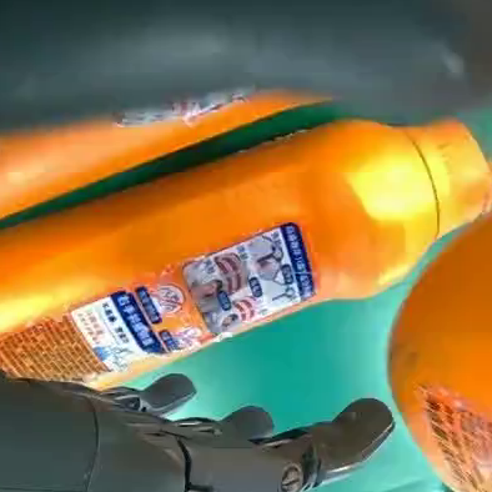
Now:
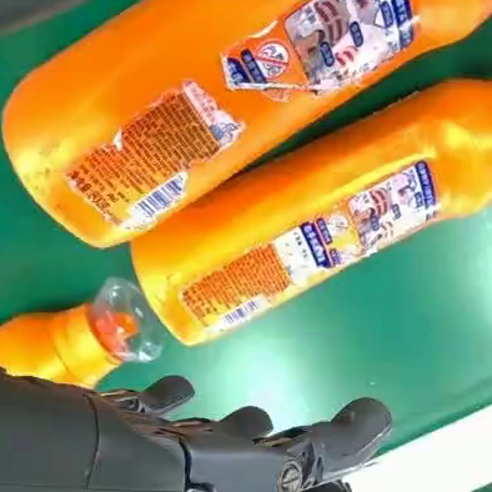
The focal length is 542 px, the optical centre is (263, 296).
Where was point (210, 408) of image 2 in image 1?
out of view
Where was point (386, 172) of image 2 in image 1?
[242, 232]
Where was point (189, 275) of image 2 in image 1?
out of view
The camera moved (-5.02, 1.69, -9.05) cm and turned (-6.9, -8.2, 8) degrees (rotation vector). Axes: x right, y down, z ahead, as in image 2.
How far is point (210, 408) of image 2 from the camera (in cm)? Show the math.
In image 1: out of view, so can't triangulate
Depth ≈ 58.1 cm
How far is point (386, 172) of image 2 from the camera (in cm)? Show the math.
In image 1: (242, 232)
Lens distortion: small
With the camera's turn undone = (242, 232) rotated by (6.9, 8.2, -8) degrees = (306, 162)
Shift in x = 306 − 386 = -80 px
Pixels from centre = 306 − 263 = 43 px
Depth = (focal length × move right − pixels from centre × move ahead) / shift = (542 × (-5.02) − 43 × (-9.05)) / (-80) = (-2720.84 − (-389.15)) / (-80) = -2331.69 / (-80) = 29.1 cm
